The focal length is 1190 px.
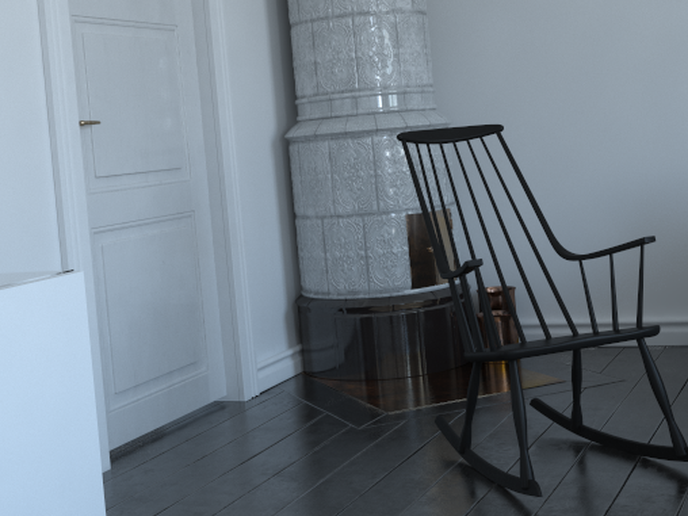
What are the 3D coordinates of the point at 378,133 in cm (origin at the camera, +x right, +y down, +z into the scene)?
(14, -51, 487)

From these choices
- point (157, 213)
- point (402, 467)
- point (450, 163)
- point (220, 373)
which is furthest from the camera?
point (450, 163)

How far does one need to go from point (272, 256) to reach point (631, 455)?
2.00 m

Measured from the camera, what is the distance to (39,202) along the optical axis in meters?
3.67

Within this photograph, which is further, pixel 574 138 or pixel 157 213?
pixel 574 138

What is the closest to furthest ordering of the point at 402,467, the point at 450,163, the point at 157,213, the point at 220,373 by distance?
1. the point at 402,467
2. the point at 157,213
3. the point at 220,373
4. the point at 450,163

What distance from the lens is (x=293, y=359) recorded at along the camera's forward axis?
5.19 m

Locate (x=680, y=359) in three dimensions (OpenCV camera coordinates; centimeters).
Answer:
(135, 40, 484)

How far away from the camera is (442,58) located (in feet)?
17.6

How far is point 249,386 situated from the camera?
4.80 m

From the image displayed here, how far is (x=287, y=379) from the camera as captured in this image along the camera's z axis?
512 centimetres

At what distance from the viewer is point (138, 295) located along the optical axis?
13.9ft

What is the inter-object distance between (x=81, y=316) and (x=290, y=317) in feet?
7.66

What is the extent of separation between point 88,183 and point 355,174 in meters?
1.28

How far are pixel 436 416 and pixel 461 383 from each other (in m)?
0.51

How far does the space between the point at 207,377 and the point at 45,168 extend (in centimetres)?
128

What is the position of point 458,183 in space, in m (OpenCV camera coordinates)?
(0.52, -0.34, 5.42)

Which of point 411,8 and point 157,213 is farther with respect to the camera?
point 411,8

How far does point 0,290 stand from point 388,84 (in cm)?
257

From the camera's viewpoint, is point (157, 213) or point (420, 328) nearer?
point (157, 213)

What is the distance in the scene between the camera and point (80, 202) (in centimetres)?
381

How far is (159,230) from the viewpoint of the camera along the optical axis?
14.4 feet

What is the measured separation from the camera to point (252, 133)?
16.3 feet
